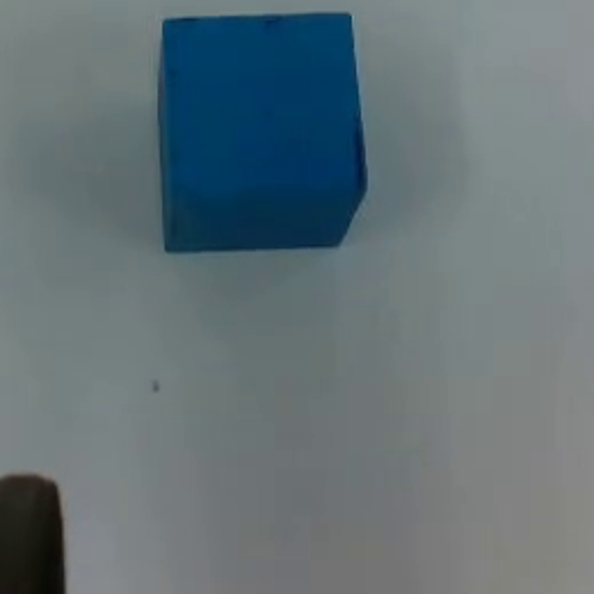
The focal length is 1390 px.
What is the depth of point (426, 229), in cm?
39.4
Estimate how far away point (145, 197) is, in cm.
39.7
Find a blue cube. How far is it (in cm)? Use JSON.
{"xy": [261, 133], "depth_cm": 34.8}
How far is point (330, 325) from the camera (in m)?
0.384
